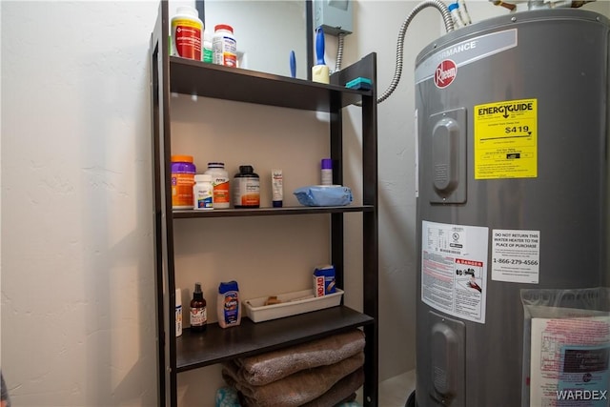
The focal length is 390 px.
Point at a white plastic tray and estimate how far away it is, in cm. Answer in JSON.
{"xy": [290, 305], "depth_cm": 128.8}
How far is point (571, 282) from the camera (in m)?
0.905
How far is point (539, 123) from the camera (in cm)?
89.9
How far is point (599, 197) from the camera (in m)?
0.913
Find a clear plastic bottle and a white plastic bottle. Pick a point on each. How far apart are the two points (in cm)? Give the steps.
Clear plastic bottle: at (224, 46), depth ≈ 107.0 cm
White plastic bottle: at (187, 33), depth ≈ 99.5 cm
Offset in the image plane ≈ 7.9 cm
Depth offset = 107.0 - 99.5 = 7.5 cm
Distance = sqrt(offset in the image plane^2 + depth offset^2) = sqrt(7.9^2 + 7.5^2) = 10.9 cm
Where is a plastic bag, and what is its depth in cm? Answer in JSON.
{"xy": [324, 195], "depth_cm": 119.8}
